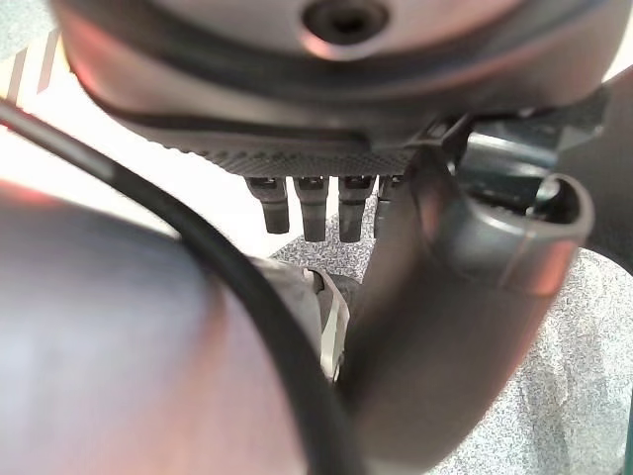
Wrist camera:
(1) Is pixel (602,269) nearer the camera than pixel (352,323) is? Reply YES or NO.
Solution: NO.
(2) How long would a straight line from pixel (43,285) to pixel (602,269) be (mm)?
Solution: Roughly 739mm.
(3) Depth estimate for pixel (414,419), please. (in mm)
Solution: Roughly 74mm.
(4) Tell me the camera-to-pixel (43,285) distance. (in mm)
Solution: Roughly 62mm.
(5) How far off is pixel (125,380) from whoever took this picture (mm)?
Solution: Roughly 62mm.
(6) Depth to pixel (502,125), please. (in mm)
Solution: Roughly 55mm.
